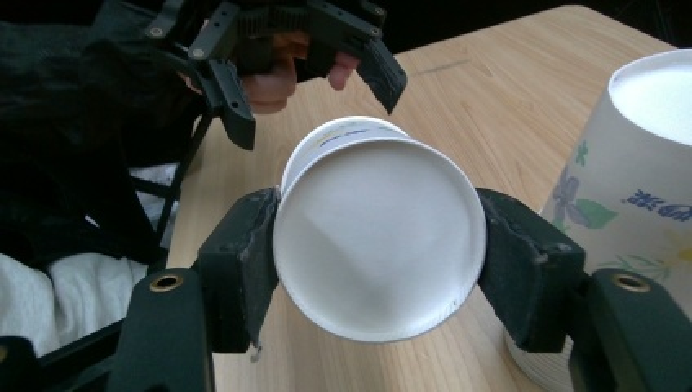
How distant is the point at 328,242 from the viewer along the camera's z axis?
8.5cm

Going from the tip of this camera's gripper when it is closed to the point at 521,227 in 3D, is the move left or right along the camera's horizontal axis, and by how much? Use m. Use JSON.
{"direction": "right", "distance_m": 0.029}

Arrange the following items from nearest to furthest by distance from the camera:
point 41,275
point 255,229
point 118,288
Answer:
1. point 255,229
2. point 41,275
3. point 118,288

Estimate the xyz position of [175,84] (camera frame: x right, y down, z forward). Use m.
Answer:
(-0.145, -0.097, 0.302)

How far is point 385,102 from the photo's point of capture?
0.678 feet

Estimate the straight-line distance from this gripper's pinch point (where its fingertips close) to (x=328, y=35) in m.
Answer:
0.143

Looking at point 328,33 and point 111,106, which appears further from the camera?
point 111,106

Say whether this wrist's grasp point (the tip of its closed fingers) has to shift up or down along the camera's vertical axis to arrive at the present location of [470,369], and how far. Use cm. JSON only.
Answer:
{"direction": "down", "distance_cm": 10.2}

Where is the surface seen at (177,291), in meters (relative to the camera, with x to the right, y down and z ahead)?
(-0.030, 0.017, 0.063)

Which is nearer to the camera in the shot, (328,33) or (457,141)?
(328,33)

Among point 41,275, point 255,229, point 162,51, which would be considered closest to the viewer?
point 255,229

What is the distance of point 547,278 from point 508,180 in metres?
0.279

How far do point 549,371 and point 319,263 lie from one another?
0.598 feet

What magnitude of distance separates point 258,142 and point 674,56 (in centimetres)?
39.6

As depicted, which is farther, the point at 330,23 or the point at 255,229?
the point at 330,23

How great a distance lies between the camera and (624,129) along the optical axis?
0.332 ft

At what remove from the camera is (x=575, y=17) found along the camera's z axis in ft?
1.622

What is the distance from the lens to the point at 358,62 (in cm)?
21.5

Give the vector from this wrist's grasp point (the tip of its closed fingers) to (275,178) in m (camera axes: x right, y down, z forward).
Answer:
(-0.086, -0.028, 0.281)

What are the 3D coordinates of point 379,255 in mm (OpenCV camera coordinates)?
(9, 14, 87)

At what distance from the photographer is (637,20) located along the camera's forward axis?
3.773 feet

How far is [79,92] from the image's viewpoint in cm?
29.7

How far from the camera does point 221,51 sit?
0.179 metres

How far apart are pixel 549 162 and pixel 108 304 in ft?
1.426

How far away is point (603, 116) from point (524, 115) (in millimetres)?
296

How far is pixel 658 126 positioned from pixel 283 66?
0.722ft

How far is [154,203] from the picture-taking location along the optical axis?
4.413 feet
